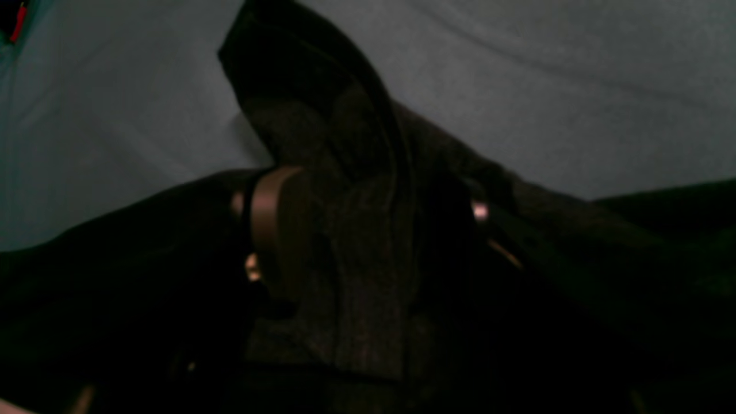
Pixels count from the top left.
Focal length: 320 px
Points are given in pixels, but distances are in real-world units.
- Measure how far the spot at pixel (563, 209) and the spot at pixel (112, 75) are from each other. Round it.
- Just about 12 inches.
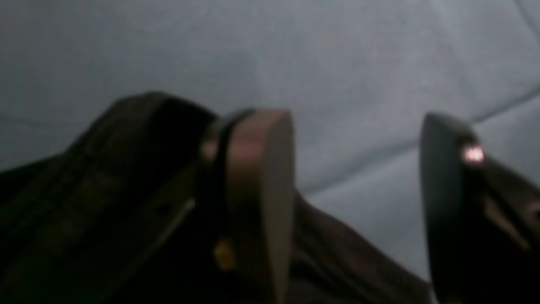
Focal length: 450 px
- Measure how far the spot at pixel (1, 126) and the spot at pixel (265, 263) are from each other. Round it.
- Just about 9 inches.
